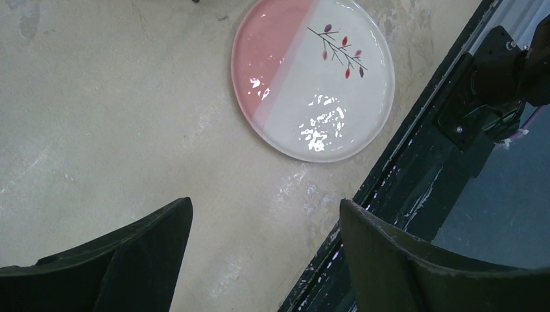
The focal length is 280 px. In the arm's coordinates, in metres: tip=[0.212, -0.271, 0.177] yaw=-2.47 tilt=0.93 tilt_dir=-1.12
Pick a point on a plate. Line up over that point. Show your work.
Plate: pixel (314, 76)
Going straight down, the gripper lands at: (228, 188)
Offset right in the picture ≈ 0.098 m
Offset up in the picture ≈ 0.131 m
Picture right, in the arm's axes = (cos(yaw), sin(yaw)) = (cos(-2.47), sin(-2.47)) = (-0.783, -0.622)
Picture up, in the arm's axes = (-sin(yaw), cos(yaw)) = (0.622, -0.783)
Move = offset right × picture right + offset up × picture up = 0.098 × (-0.783, -0.622) + 0.131 × (0.622, -0.783) = (0.005, -0.164) m
Goal = tip + move = (0.212, -0.271) + (0.005, -0.164) = (0.217, -0.435) m
Length of the move = √(0.005² + (-0.164)²) = 0.164 m
Lined up already (within 0.02 m)? 0.164 ≥ 0.02, so no
